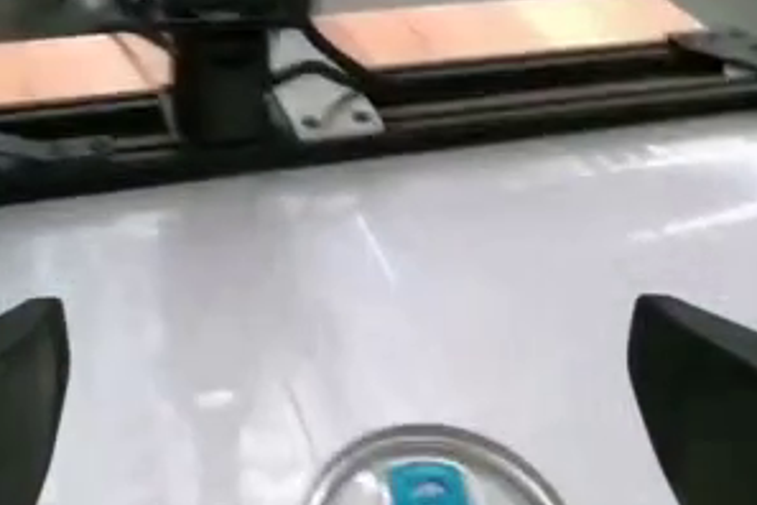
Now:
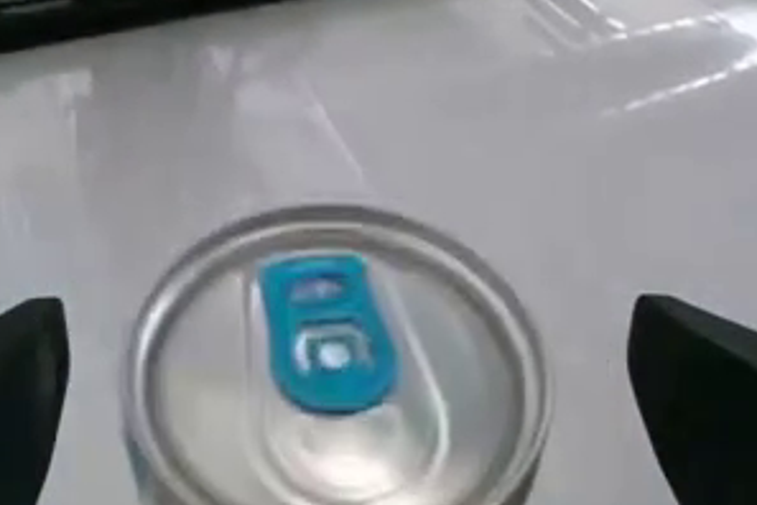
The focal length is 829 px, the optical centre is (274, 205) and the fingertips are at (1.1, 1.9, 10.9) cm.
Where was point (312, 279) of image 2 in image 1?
[423, 481]
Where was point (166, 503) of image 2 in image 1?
out of view
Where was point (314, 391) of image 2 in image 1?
out of view
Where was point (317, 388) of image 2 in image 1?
out of view
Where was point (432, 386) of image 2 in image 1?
out of view
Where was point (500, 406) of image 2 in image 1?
out of view
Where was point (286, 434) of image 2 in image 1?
out of view
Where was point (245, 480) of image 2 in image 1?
out of view
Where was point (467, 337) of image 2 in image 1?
out of view
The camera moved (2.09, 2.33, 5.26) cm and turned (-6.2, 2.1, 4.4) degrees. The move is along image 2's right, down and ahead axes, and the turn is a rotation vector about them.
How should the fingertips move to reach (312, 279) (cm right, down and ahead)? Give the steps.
Match in image 1: (423, 481)
Lens distortion: small
Corrected for the turn = (423, 481) rotated by (6.2, -2.1, -4.4) degrees = (405, 373)
Parallax in y = 373 - 279 = 94 px
Pixels from centre = 373 - 205 = 168 px
Depth = (focal length * move down - pixels from centre * move ahead) / parallax = (829 * 2.33 - 168 * 5.26) / 94 = (1931.57 - 883.68) / 94 = 1047.89 / 94 = 11.1 cm
Right of the camera = (x - centre x) * depth / focal length = (312 - 274) * 11.1 / 829 = 0.5 cm
Down from the camera = (y - centre y) * depth / focal length = (279 - 205) * 11.1 / 829 = 1.0 cm
From the fingertips = (right, down, depth) - fingertips = (0.5, 1.0, 11.1) - (1.1, 1.9, 10.9) = (-0.6, -0.9, 0.2) cm
Between the fingers? maybe
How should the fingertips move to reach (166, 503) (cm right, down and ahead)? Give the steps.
Match in image 1: out of view, so can't triangulate
Estimated depth ≈ 9.3 cm
Right of the camera = (x - centre x) * depth / focal length = (166 - 274) * 9.3 / 829 = -1.2 cm
Down from the camera = (y - centre y) * depth / focal length = (503 - 205) * 9.3 / 829 = 3.3 cm
From the fingertips = (right, down, depth) - fingertips = (-1.2, 3.3, 9.3) - (1.1, 1.9, 10.9) = (-2.3, 1.4, -1.6) cm
Between the fingers? maybe
